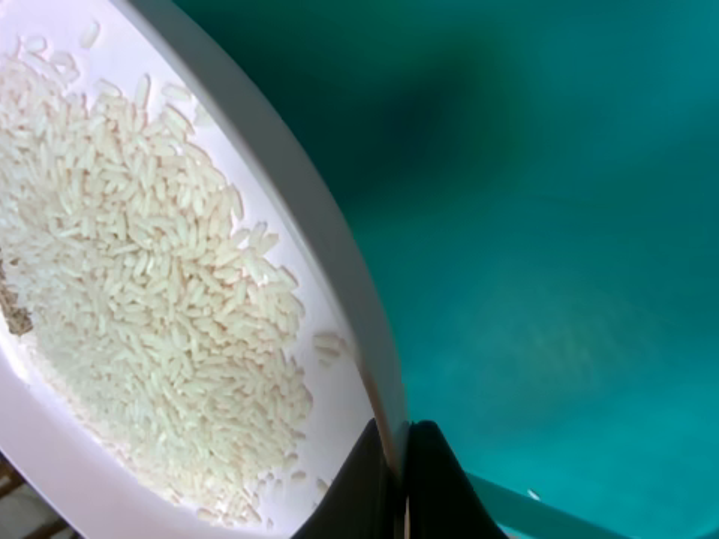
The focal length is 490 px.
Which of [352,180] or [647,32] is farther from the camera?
[352,180]

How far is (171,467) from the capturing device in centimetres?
15.0

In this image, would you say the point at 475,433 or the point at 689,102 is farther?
the point at 475,433

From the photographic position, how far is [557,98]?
0.525 feet

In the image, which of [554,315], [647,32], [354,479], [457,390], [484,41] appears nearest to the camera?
[354,479]

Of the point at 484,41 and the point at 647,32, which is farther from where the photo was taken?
the point at 484,41

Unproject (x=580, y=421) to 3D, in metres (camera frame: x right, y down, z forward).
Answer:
(0.099, 0.068, 0.209)

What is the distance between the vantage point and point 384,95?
18.7 cm

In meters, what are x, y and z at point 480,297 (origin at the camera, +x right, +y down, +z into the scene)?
(0.052, 0.012, 0.205)

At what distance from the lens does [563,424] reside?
0.701 ft

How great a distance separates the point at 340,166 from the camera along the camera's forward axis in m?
0.208

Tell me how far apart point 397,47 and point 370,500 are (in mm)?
160

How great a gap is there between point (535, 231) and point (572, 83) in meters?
0.055

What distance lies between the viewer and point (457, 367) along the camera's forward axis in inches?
8.88

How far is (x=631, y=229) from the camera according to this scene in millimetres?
167

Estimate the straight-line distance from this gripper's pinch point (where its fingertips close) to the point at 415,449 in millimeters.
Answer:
17

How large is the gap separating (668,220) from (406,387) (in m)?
0.140

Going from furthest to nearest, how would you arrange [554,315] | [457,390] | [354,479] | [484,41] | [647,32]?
1. [457,390]
2. [554,315]
3. [484,41]
4. [647,32]
5. [354,479]

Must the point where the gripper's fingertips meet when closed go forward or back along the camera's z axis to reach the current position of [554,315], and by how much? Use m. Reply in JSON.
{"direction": "forward", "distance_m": 0.098}

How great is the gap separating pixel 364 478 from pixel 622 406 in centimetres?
17.2

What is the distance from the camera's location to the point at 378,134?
0.639 ft

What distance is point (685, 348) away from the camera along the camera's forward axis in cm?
17.5

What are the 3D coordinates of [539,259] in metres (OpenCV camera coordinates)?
(0.071, -0.004, 0.187)

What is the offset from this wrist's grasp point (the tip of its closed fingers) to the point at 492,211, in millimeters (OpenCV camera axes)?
(44, -57, 92)

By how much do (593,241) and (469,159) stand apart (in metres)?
0.056

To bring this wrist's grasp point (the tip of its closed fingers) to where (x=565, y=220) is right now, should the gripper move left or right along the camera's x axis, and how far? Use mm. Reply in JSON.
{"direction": "right", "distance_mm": 69}

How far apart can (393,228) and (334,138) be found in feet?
0.146
